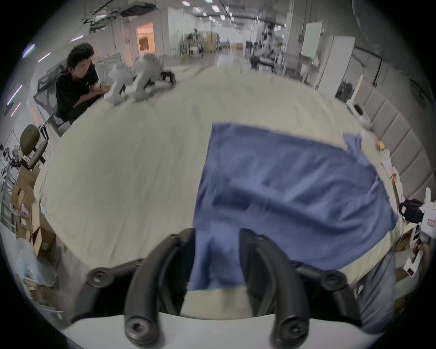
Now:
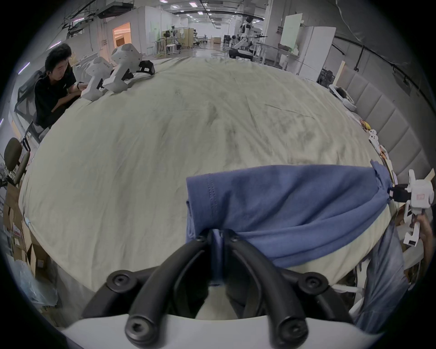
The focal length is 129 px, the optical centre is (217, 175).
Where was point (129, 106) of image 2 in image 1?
[150, 118]
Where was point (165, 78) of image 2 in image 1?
[185, 91]
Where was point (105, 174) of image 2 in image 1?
[127, 185]
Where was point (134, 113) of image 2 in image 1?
[155, 127]
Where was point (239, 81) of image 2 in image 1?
[255, 99]
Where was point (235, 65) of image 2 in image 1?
[254, 78]
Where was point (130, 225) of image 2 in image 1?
[148, 231]
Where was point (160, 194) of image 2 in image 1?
[175, 209]
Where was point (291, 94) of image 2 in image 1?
[306, 114]
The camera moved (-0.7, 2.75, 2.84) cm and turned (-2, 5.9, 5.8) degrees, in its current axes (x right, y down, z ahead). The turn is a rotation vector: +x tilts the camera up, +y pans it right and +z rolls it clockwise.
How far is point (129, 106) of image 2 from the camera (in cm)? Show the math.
Same point in image 1: (150, 118)
Lens distortion: too large to triangulate
Depth by eye ≈ 23.2 cm
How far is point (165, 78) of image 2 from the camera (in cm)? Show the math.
Same point in image 1: (185, 91)
Lens distortion: too large to triangulate
Depth by eye ≈ 33.2 cm
